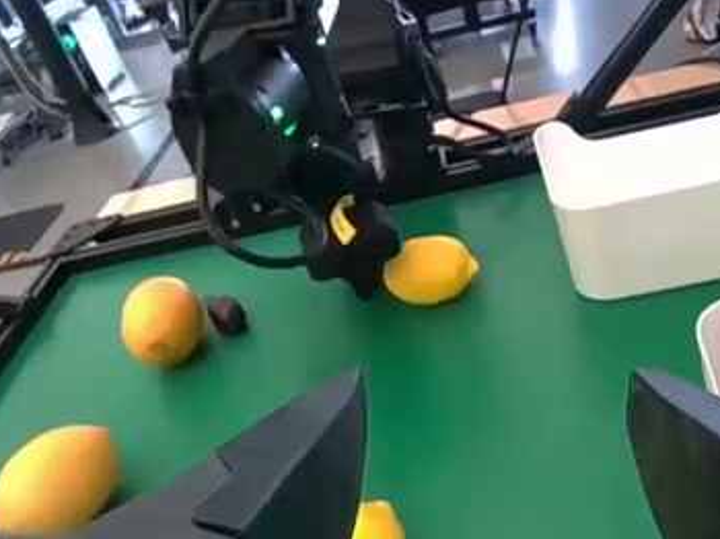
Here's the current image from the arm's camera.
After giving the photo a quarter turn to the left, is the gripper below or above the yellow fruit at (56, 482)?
above
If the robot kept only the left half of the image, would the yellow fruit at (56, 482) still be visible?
yes
